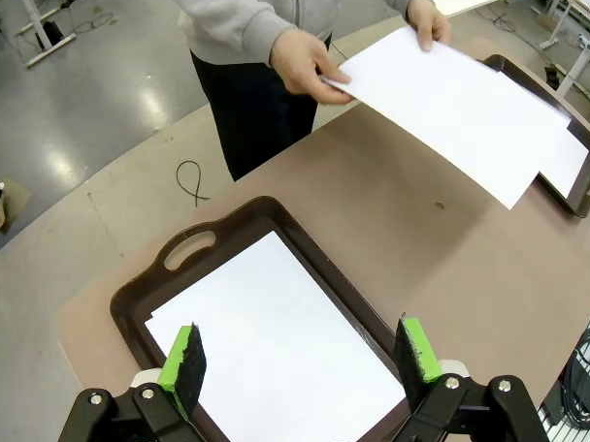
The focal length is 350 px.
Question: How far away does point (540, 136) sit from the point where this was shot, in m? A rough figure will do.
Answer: 0.35

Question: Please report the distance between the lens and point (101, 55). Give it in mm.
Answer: 2118

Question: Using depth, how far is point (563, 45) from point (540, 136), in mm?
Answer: 3475

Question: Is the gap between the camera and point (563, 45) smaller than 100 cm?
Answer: no

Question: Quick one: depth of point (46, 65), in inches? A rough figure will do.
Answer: 84

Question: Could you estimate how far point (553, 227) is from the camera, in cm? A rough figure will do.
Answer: 53

